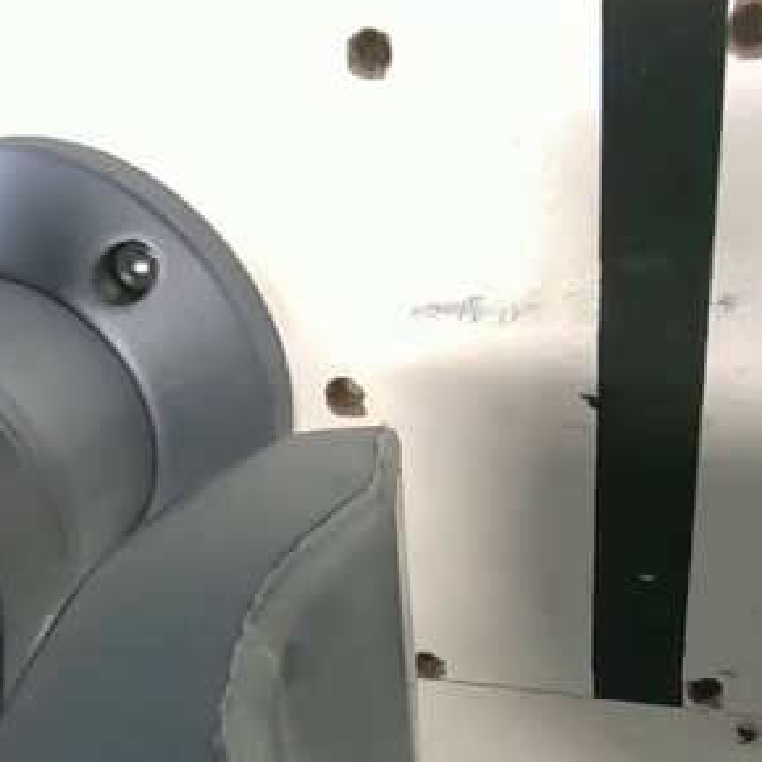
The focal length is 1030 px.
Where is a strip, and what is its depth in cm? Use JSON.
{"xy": [658, 335], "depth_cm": 19.2}
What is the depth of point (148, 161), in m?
0.201
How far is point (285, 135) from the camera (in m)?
0.192
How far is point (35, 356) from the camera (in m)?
0.184
